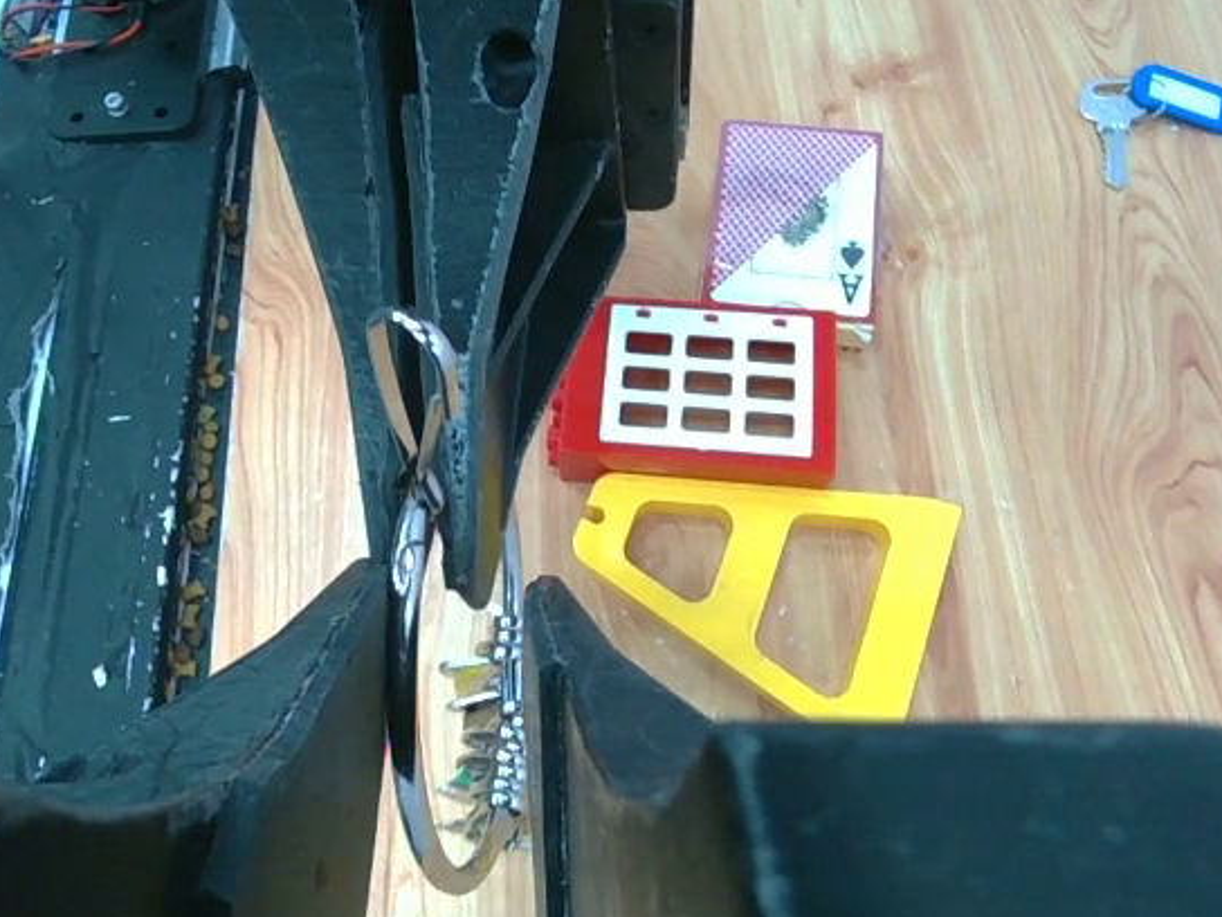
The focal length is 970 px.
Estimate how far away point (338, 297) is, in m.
0.14
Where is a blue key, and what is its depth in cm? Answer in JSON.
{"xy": [1196, 102], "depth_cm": 39.6}
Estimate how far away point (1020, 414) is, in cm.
36.3
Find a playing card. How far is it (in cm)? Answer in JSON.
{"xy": [800, 174], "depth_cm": 38.4}
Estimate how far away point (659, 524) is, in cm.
35.6
